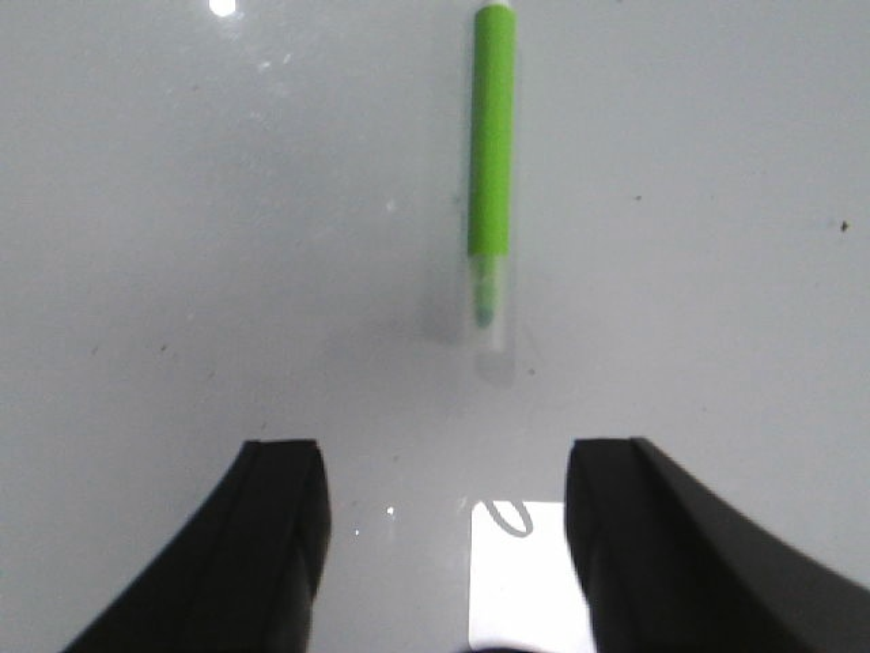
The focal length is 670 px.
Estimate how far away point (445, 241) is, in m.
0.26
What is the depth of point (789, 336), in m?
0.26
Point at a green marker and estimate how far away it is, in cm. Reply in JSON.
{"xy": [491, 153], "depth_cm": 26.1}
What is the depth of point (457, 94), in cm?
26.7
